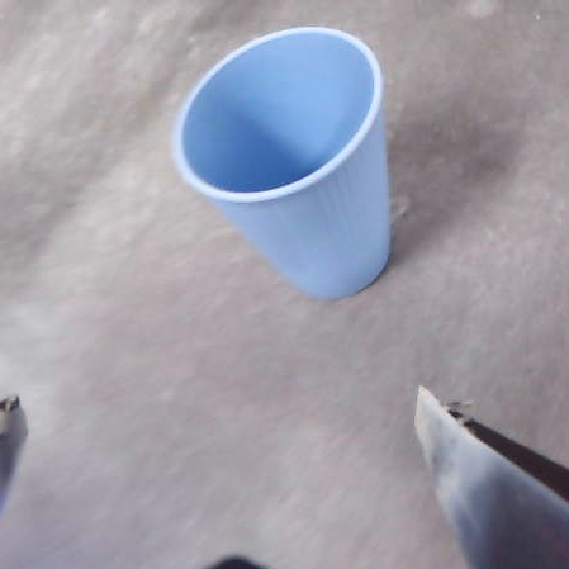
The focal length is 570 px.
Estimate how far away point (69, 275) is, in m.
0.38
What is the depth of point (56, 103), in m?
0.47
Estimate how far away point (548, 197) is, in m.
0.27
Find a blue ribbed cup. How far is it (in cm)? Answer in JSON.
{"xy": [280, 133], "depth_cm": 27.6}
